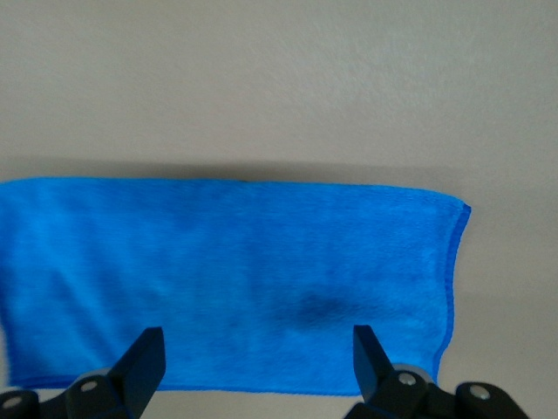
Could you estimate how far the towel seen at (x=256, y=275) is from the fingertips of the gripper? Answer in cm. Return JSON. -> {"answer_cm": 5.2}
